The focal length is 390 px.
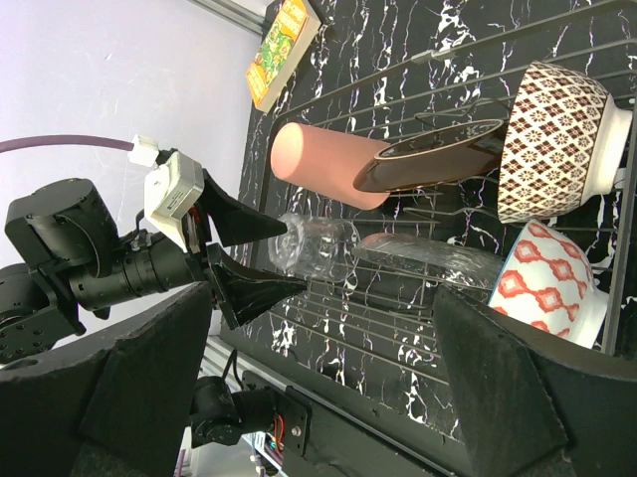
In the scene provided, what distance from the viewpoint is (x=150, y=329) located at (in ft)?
0.33

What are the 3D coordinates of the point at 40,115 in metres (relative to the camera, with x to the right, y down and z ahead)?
(-0.492, -0.222, 0.672)

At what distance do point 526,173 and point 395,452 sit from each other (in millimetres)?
340

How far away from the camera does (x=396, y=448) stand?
0.44 m

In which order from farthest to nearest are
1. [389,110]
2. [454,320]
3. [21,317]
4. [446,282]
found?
[389,110] > [446,282] > [21,317] > [454,320]

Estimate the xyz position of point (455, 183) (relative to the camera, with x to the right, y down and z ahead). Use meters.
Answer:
(0.143, -0.064, 0.420)

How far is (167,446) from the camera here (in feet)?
0.36

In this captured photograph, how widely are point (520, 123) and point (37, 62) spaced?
787 millimetres

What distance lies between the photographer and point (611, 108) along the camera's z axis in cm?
23.4

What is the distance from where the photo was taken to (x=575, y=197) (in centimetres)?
24.7

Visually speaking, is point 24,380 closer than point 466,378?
Yes

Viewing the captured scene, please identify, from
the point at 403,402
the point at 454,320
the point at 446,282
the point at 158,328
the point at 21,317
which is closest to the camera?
the point at 158,328

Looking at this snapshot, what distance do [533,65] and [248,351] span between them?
2.096 feet

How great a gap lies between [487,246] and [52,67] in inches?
30.35

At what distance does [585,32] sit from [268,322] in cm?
57.1

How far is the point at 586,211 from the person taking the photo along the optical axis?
0.32m

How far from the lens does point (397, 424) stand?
17.61 inches

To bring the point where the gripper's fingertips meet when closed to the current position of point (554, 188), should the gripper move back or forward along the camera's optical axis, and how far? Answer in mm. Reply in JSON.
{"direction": "forward", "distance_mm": 93}

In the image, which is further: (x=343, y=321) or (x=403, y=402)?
(x=343, y=321)

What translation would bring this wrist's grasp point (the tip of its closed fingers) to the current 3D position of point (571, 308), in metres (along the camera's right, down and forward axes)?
(0.148, 0.019, 0.077)

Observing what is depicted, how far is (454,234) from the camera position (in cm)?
41.4

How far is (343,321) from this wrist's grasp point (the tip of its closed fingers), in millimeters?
391

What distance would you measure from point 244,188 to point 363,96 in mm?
357

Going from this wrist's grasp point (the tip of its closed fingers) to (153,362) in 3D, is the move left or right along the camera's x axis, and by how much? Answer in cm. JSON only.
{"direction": "left", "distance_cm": 4.2}

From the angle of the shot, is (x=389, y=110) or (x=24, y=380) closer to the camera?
(x=24, y=380)

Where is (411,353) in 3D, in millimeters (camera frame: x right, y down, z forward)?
(100, 124, 437)

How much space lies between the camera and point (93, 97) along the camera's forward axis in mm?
719
